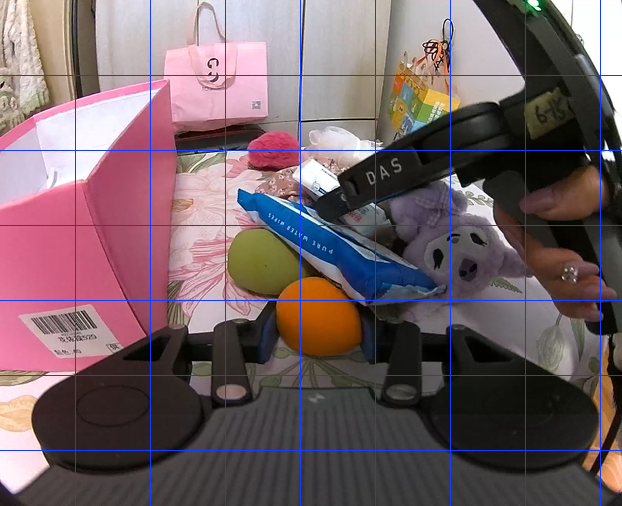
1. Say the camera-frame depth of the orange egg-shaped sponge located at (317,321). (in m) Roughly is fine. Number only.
0.12
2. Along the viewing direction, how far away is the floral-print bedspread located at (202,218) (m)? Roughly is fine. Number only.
0.25
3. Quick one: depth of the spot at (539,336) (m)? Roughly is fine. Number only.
0.16
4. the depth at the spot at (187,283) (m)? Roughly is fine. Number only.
0.19
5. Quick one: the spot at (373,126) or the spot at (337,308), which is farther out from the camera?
spot at (373,126)
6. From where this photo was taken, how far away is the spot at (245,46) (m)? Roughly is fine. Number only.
0.72
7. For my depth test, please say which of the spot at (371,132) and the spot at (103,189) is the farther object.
spot at (371,132)
